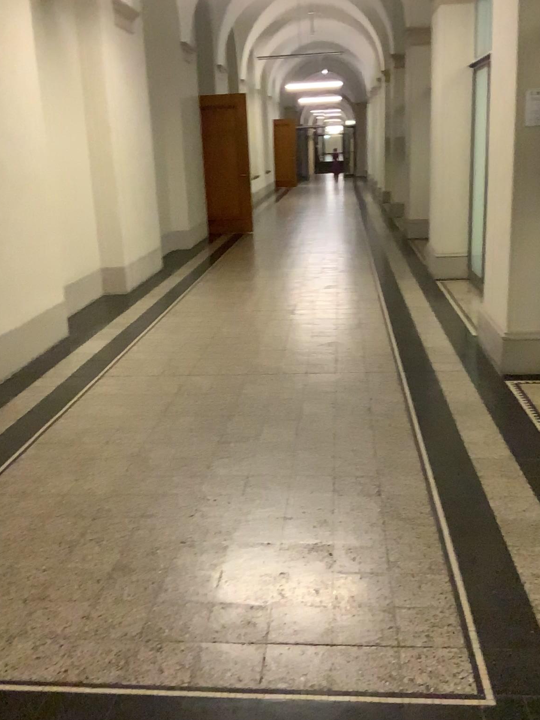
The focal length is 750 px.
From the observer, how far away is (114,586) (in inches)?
105

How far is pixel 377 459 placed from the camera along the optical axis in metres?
3.63

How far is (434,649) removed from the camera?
227 centimetres

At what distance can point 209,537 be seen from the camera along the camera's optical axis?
2.97 meters

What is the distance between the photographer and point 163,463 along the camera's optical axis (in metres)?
3.69

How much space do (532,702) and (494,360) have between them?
10.1 feet

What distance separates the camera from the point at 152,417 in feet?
14.2

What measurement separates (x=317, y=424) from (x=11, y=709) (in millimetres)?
2311

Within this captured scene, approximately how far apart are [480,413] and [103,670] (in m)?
2.60

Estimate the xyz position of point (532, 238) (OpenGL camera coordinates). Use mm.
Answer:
(1625, 755, -4617)

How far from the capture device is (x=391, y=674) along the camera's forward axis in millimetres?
2180

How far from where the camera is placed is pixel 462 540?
2857 millimetres

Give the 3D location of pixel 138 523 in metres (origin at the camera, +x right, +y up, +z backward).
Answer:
(-0.54, -0.67, -3.11)

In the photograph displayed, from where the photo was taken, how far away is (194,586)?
265cm

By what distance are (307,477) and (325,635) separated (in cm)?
115

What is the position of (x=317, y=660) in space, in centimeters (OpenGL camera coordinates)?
(14, -89, -225)
